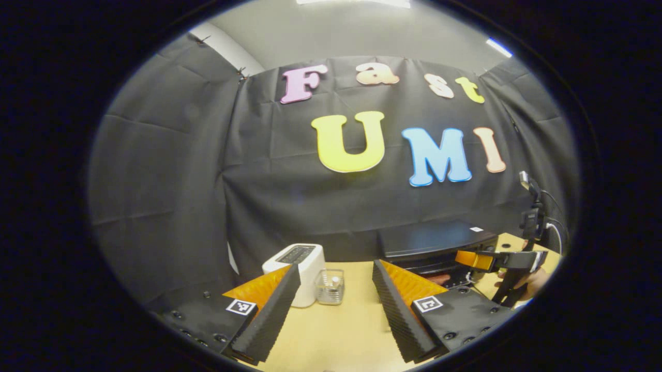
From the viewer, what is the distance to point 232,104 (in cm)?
78.5

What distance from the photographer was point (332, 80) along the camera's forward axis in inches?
30.59

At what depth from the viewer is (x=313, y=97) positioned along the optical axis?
78.1 cm

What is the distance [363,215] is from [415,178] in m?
0.305

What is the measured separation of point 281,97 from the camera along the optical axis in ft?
2.646

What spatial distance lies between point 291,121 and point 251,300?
2.832ft

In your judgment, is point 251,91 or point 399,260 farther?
point 251,91

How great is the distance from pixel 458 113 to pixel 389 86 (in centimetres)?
45.0

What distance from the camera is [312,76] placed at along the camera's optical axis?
0.799m

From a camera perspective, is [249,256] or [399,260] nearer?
[399,260]

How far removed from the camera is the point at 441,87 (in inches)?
26.35

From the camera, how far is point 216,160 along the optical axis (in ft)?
2.185

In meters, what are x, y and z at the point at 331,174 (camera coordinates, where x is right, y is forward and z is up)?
(-0.003, 0.728, 0.067)

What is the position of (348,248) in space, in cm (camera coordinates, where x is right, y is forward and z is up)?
(7.8, 71.9, -31.9)

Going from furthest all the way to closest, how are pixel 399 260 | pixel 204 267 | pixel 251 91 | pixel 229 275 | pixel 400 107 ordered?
pixel 251 91 > pixel 400 107 > pixel 229 275 > pixel 204 267 > pixel 399 260

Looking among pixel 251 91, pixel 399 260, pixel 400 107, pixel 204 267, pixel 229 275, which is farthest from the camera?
pixel 251 91

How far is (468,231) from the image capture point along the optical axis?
1.227 feet

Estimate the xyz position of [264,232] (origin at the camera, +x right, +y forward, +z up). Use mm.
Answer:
(-340, 760, -252)

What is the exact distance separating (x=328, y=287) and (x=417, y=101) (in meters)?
1.029

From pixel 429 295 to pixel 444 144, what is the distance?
84.1cm

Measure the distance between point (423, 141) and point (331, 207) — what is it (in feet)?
1.867

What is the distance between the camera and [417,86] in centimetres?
69.5

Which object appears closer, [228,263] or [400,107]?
[228,263]
